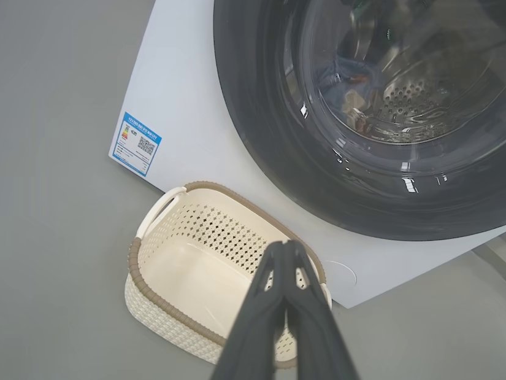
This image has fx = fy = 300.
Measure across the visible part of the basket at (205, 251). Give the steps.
Real size ≈ 22.7 cm
Opposite edges: (153, 330), (241, 197)
Size in pixels = √((241 − 153)² + (330 − 197)²) = 159 px
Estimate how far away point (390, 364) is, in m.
0.66
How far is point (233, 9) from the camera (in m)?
0.31
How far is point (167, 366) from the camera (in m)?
0.42
